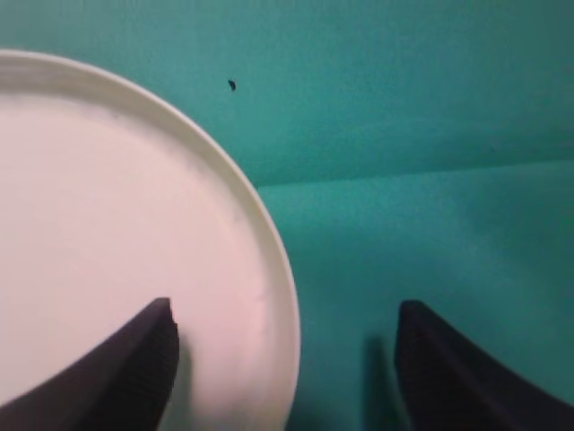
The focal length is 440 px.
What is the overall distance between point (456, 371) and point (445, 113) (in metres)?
0.137

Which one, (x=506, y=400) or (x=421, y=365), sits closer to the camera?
(x=506, y=400)

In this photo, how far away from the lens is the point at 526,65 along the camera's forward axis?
0.640ft

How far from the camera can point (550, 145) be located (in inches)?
7.80

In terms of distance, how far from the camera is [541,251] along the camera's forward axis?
201 mm

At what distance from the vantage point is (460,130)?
7.68 inches

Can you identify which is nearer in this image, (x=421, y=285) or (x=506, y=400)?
(x=506, y=400)

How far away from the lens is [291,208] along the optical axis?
190 mm

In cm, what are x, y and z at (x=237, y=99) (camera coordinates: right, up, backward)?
(-2.2, 4.2, -18.7)

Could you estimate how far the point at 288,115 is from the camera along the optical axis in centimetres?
18.9

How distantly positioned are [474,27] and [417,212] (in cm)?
8.4

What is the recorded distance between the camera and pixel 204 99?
18.6 centimetres

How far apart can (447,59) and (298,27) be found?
0.067m

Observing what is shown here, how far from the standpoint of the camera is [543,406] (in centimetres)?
7.0

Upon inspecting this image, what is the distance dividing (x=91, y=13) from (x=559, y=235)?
0.733 ft

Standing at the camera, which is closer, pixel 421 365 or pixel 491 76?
pixel 421 365

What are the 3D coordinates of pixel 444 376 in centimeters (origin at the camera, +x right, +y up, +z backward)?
(3.1, -3.5, -8.8)

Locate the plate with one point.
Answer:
(117, 233)
